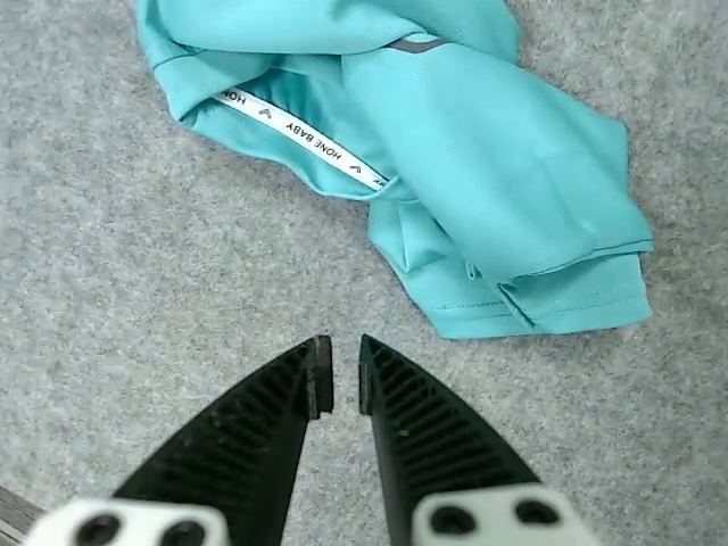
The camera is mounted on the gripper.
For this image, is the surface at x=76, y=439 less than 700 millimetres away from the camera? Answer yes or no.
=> Yes.
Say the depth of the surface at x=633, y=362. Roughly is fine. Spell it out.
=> Two hundred fifty-nine millimetres.
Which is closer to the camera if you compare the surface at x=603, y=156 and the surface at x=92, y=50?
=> The surface at x=603, y=156.
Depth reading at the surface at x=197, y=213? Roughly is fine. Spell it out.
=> Two hundred sixty-two millimetres.
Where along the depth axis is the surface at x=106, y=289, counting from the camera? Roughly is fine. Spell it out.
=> Two hundred seventy-two millimetres.
